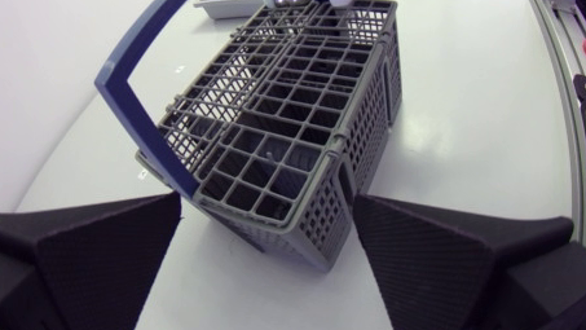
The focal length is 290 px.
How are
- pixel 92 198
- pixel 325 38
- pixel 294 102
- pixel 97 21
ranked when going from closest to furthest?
pixel 294 102
pixel 325 38
pixel 92 198
pixel 97 21

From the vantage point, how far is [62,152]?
1.634 ft

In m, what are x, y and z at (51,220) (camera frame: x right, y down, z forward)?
(-0.050, 0.014, 0.046)

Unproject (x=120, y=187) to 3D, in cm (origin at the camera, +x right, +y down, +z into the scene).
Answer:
(-24.8, 3.9, 37.5)

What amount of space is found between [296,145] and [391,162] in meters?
0.141

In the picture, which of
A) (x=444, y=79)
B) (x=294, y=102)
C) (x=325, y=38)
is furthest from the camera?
(x=444, y=79)

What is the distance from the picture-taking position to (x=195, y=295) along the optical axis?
258mm

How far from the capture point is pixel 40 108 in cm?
47.5

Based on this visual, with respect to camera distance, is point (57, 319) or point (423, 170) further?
point (423, 170)

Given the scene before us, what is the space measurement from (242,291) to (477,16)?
48.4 centimetres

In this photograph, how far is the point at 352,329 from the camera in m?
0.207

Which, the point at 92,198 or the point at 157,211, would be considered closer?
the point at 157,211

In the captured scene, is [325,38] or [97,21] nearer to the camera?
[325,38]

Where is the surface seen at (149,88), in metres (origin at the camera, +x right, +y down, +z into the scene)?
(-0.278, -0.143, 0.505)

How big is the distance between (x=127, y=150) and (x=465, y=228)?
47.3 cm

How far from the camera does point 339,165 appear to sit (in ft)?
0.591

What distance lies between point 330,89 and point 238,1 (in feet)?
1.354

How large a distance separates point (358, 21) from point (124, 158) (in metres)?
0.388

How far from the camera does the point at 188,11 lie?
0.688m

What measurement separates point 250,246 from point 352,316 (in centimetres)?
11.6

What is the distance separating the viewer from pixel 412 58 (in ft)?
1.118

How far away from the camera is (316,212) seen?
0.170 meters

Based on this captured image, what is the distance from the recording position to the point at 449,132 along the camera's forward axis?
10.69 inches
